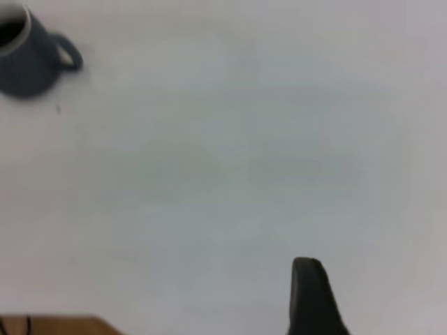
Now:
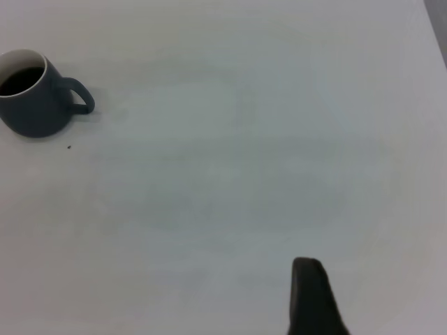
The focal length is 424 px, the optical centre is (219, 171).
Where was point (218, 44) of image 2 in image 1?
out of view
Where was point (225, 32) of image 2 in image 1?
out of view
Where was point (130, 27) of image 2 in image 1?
out of view
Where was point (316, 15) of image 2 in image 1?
out of view
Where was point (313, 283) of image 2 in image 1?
on the gripper
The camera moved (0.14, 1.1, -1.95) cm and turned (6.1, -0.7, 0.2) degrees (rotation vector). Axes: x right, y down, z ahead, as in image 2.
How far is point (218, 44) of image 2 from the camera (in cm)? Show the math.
In image 1: out of view, so can't triangulate
Depth by eye ≈ 64.4 cm
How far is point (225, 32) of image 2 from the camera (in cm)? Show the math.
In image 1: out of view, so can't triangulate
Depth by eye ≈ 65.6 cm
